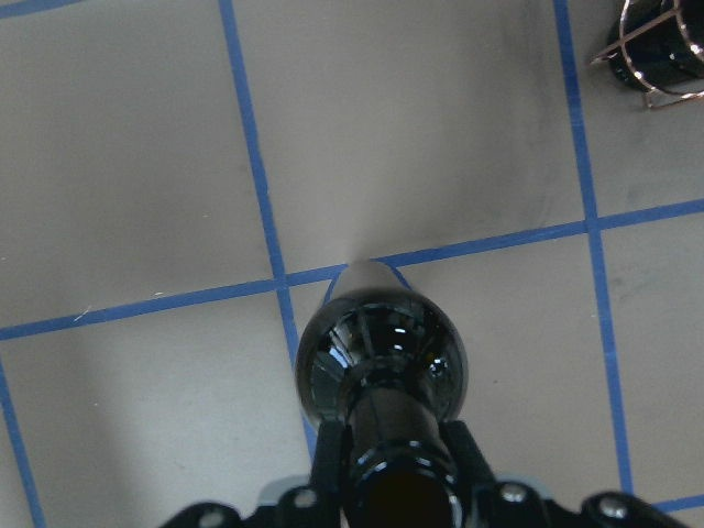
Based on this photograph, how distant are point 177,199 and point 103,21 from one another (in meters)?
0.142

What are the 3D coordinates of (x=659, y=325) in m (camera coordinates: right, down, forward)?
(0.236, 0.050, 0.398)

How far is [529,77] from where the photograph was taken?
0.379 meters

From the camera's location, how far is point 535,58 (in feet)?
1.237

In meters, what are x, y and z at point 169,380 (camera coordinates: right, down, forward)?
(-0.151, 0.095, 0.407)

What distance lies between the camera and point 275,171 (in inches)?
15.29

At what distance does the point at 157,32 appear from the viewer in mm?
378

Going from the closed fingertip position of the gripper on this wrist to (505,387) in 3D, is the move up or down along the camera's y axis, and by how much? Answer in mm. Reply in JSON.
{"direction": "down", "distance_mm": 41}

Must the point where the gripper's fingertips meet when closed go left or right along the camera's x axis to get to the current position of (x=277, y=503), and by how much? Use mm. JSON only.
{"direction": "left", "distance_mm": 28}

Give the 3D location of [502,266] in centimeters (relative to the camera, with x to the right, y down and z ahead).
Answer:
(11.1, 0.5, 39.4)

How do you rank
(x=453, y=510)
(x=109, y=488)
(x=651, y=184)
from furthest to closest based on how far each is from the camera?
(x=109, y=488), (x=651, y=184), (x=453, y=510)

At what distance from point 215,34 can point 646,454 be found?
1.548 ft

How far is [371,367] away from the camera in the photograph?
183 millimetres

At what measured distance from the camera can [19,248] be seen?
39.6 centimetres

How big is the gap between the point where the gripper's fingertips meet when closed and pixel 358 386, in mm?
26

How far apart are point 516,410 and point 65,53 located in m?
0.444

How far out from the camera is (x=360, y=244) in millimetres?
394

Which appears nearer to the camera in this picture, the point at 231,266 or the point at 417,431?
the point at 417,431

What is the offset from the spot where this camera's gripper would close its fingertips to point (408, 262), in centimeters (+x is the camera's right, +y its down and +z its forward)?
(2.8, -5.9, 23.5)

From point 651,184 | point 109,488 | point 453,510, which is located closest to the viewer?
point 453,510

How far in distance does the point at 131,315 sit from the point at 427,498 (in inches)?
13.61

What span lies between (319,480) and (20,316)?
1.255ft

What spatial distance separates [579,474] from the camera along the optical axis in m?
0.412

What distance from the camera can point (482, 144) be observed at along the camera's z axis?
384 mm

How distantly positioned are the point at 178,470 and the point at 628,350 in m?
0.374

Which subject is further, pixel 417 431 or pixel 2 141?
pixel 2 141

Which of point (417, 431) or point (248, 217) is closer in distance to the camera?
point (417, 431)
